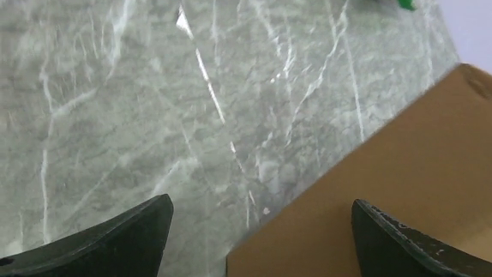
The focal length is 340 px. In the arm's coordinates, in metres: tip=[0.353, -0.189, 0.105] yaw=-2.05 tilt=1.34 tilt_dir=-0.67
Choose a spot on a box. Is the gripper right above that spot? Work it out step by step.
Box: at (456, 168)
Spot straight below the gripper: (177, 235)
Gap right in the image ≈ 0.045 m
Gap up in the image ≈ 0.009 m
Image right, in the arm's axes = (cos(yaw), sin(yaw)) = (cos(-2.05), sin(-2.05)) = (-0.461, -0.887)
Image up, in the arm's axes = (-sin(yaw), cos(yaw)) = (0.887, -0.461)
Move = gap right * image right + gap up * image up = 0.045 * (-0.461, -0.887) + 0.009 * (0.887, -0.461) = (-0.013, -0.044) m
Target = tip + move = (0.353, -0.189) + (-0.013, -0.044) = (0.340, -0.233) m
Length of the move = sqrt((-0.013)^2 + (-0.044)^2) = 0.046 m
Lined up (within 0.02 m)? 0.046 >= 0.02, so no
